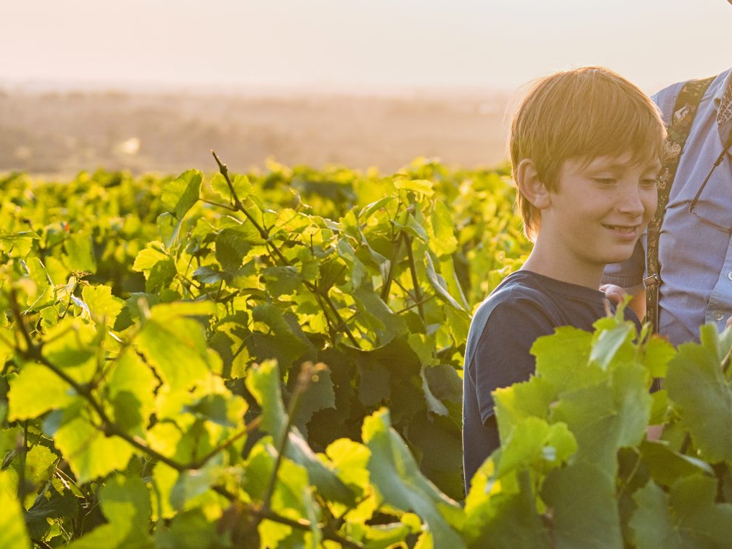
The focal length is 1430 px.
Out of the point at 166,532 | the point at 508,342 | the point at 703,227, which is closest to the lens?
the point at 166,532

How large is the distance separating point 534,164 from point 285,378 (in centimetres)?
102

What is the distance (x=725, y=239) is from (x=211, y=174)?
187 centimetres

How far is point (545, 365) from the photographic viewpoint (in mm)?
1751

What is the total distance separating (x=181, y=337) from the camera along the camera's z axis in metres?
1.60

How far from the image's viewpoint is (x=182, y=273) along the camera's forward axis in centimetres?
383

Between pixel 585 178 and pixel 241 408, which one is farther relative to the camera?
pixel 585 178

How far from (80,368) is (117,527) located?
0.64ft

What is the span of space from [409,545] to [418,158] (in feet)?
22.2

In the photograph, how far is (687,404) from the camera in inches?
67.3

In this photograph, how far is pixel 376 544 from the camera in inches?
67.1

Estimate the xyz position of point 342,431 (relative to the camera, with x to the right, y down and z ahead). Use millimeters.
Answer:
(-65, 445, 4048)

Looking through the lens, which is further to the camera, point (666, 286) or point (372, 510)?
point (666, 286)

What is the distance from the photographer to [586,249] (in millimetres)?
3007

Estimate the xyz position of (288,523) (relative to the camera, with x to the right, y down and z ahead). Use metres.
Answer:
(-0.08, 0.27, 1.53)

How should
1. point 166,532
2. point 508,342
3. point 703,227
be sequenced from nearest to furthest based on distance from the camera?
point 166,532 → point 508,342 → point 703,227

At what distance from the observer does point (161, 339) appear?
62.9 inches

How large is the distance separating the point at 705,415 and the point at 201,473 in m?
0.63

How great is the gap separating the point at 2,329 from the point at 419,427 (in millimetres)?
2279

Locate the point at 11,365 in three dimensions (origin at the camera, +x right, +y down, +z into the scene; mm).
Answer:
(-803, 212, 3331)

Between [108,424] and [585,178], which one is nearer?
[108,424]

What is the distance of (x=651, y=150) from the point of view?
3.05 m

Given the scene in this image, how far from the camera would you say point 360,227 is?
3.93m
